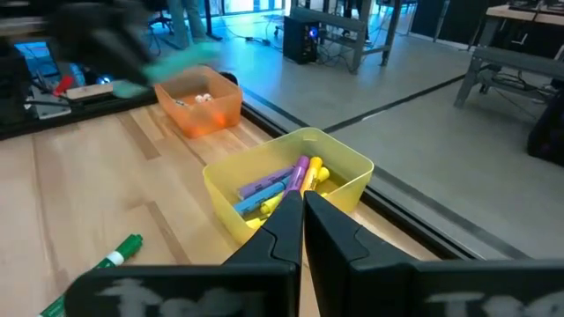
- I'm wondering how far point column 129, row 111 is from point column 282, row 99. (Unit: meters)
- 2.07 metres
- I'm wondering how far point column 400, row 147 is from point column 545, row 164. (Unit: meters)
- 0.96 metres
- I'm wondering how far point column 344, row 229 is from point column 427, row 136. (Unit: meters)
- 2.36 metres
- Report the depth value at point column 241, row 235. (Unit: meters)
- 0.31 metres
- Find the distance between point column 400, row 147 and the camera. (Unit: meters)
- 2.04 metres
- Estimate depth: point column 427, row 136. (Unit: meters)
- 2.16 metres
- How far away does point column 282, row 99 sit from the point where this was shot in meters?
- 2.60 metres
